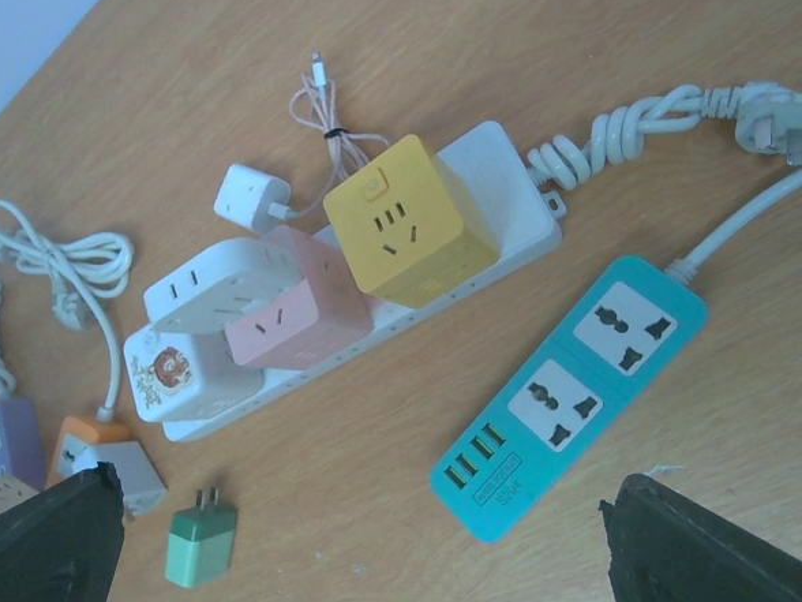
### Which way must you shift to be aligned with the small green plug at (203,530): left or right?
Left, as far as I can tell.

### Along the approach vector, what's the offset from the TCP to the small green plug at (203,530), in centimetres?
I'd say 18.4cm.

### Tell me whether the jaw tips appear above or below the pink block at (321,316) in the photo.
In the photo, the jaw tips are below the pink block at (321,316).

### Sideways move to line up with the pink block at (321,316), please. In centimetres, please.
Close to 2.2cm left.

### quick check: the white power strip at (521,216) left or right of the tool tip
I'm going with right.

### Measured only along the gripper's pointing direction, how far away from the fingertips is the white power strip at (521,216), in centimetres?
20.7cm more.

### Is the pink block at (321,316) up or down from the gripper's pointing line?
Move down.

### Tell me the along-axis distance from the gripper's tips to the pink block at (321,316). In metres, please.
0.170m along the approach axis.

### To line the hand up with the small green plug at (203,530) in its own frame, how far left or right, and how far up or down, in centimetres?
It's 10.7cm left and 21.0cm down.

